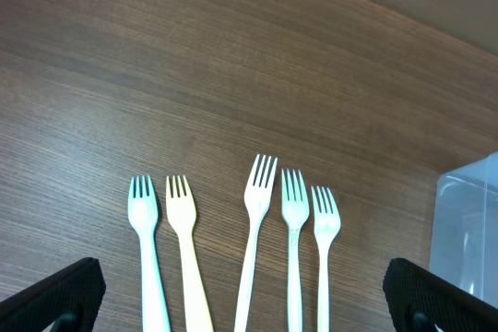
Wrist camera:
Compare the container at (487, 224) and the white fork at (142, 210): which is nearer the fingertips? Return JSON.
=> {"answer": "white fork"}
